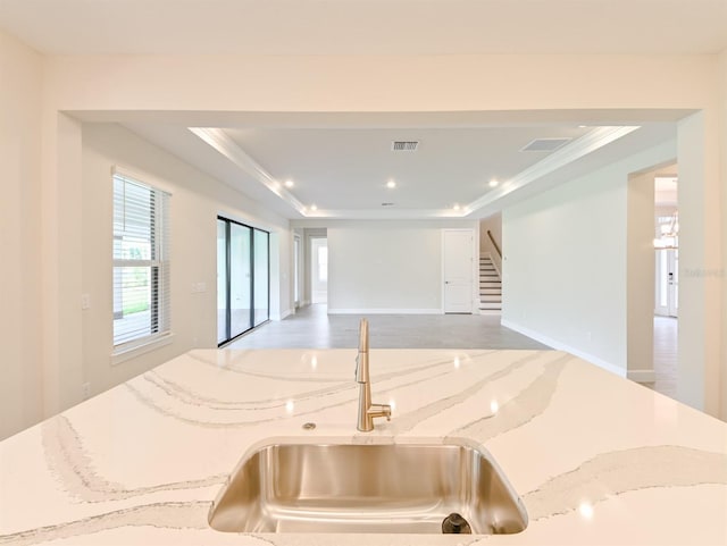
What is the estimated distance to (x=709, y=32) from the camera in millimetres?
2232

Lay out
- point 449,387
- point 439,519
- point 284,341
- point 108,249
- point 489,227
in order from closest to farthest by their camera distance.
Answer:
point 439,519
point 449,387
point 108,249
point 284,341
point 489,227

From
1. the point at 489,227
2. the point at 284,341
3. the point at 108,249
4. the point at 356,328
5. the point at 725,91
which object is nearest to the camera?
the point at 725,91

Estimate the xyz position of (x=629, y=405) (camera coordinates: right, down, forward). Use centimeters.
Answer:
(84, 42, 118)

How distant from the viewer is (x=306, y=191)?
7020 mm

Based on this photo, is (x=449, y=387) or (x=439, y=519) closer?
(x=439, y=519)

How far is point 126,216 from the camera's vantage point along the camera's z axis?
3451 millimetres

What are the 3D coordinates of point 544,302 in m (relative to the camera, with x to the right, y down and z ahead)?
(2.96, 0.48, 6.12)

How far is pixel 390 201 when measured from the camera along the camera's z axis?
8.12 m

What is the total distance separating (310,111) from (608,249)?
13.0 feet

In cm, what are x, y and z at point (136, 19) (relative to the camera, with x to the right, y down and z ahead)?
(-128, -143, 212)

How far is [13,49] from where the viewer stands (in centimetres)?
226

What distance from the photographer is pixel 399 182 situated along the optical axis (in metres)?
6.25

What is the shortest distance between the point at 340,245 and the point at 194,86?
7.53 metres

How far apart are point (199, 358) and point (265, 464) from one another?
967 mm

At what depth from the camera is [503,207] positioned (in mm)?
7625

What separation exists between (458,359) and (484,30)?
191cm

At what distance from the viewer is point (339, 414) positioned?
1.12 meters

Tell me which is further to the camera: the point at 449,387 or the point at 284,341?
the point at 284,341

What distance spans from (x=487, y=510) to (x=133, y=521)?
2.49 feet

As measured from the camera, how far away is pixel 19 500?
2.33ft

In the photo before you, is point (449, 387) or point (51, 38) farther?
point (51, 38)

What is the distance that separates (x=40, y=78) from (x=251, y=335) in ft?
16.5
